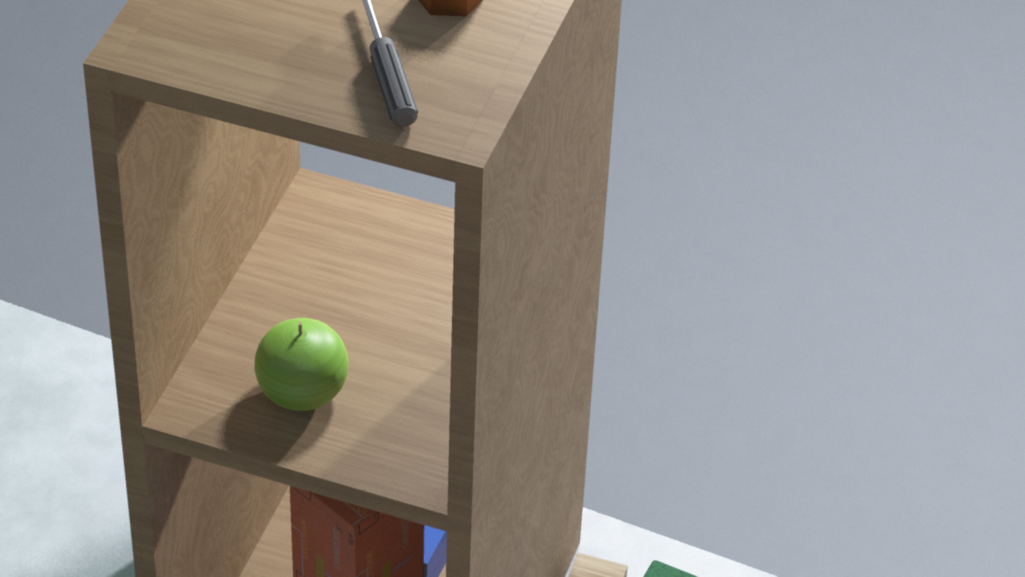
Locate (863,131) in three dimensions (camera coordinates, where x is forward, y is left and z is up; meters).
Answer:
(3.881, -0.495, 0.221)

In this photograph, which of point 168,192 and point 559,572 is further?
point 559,572

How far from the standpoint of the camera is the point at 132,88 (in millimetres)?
1645

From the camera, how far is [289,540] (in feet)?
7.24

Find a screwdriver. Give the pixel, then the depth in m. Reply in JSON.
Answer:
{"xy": [390, 75], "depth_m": 1.623}

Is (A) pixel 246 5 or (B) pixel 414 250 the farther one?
(B) pixel 414 250

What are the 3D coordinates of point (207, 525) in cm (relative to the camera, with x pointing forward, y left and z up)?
(206.2, 22.8, -17.7)

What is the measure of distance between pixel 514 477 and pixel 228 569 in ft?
1.10

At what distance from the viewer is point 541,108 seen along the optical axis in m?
1.69

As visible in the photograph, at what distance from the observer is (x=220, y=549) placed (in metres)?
2.11

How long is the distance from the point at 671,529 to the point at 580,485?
1199 millimetres

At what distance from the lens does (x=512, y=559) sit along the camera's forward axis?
1.98 meters

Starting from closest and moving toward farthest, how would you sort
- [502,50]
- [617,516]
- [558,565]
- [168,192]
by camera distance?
1. [502,50]
2. [168,192]
3. [558,565]
4. [617,516]

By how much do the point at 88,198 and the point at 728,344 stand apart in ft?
2.92

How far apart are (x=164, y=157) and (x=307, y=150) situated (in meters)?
2.05

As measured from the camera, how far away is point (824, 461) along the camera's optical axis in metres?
3.44

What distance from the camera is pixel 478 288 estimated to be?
1.66 m

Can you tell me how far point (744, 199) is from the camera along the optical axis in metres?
3.77
